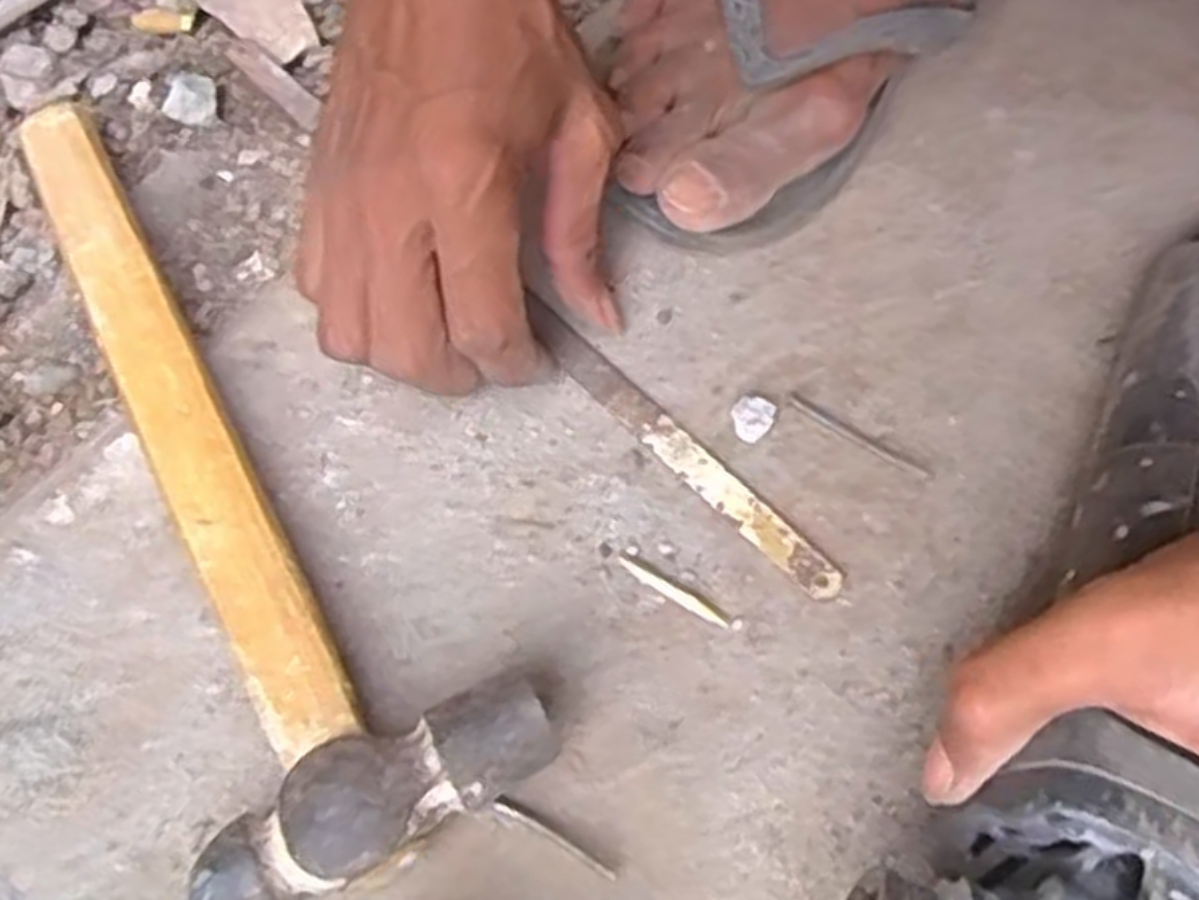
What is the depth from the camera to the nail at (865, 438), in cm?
36.1
